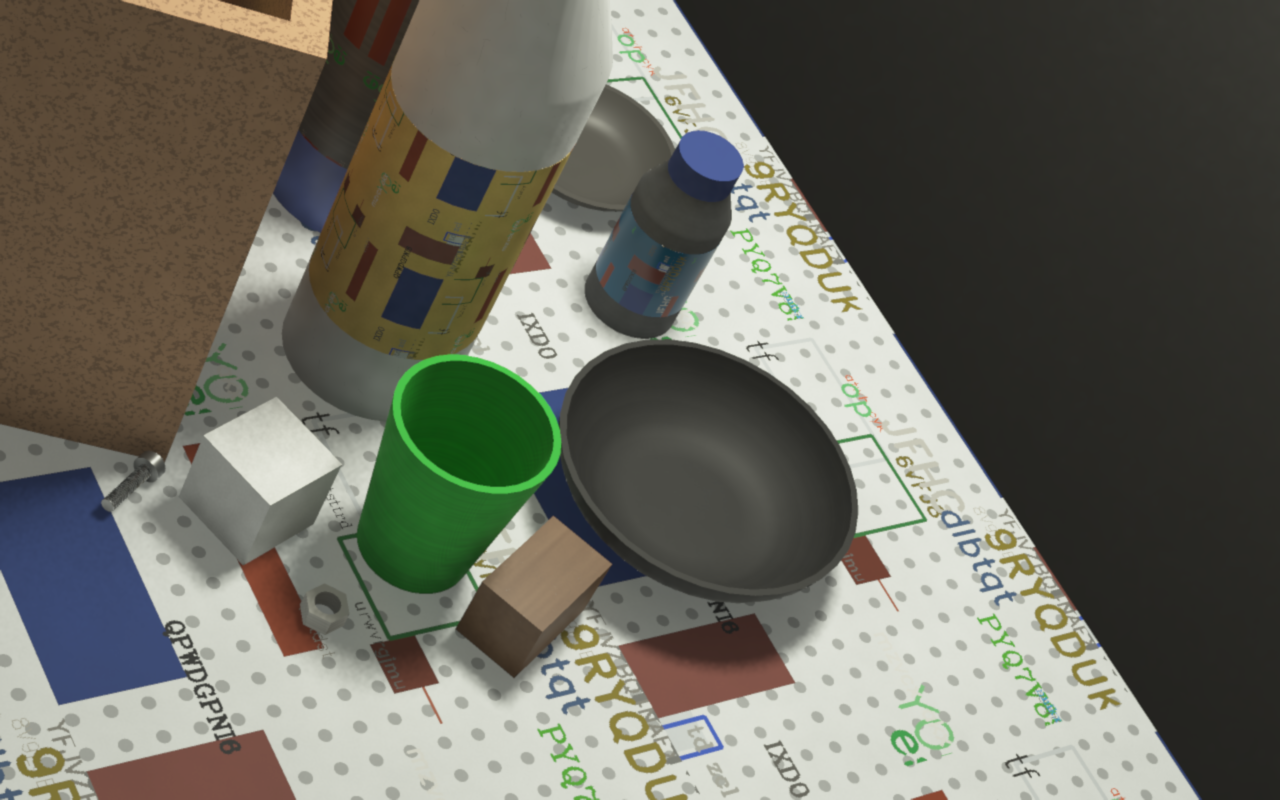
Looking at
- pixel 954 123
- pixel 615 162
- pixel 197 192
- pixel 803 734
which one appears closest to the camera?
pixel 197 192

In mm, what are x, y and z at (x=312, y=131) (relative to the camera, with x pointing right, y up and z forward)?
(-139, 114, 1109)

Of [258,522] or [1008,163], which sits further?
[1008,163]

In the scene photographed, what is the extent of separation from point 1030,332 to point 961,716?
0.47 m

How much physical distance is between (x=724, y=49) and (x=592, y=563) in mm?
757

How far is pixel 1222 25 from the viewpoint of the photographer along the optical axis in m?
1.38

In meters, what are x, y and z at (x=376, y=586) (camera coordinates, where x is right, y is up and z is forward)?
(-0.103, -0.073, 1.025)

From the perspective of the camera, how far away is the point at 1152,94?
4.665ft

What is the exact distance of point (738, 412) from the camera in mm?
1142

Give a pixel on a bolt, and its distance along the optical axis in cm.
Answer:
[141,473], 100.7 cm

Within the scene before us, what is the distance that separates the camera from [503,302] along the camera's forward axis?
1.15m

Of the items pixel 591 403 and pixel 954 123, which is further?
pixel 954 123

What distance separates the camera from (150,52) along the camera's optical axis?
2.857 ft

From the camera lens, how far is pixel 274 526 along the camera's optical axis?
1.00 metres

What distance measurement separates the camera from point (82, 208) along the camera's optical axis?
0.92 meters

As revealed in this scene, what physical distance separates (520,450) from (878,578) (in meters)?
0.20

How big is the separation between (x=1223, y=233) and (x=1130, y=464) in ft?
0.50

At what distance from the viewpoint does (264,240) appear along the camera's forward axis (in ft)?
3.69

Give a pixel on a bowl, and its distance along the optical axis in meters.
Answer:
[706,471], 1.129 meters
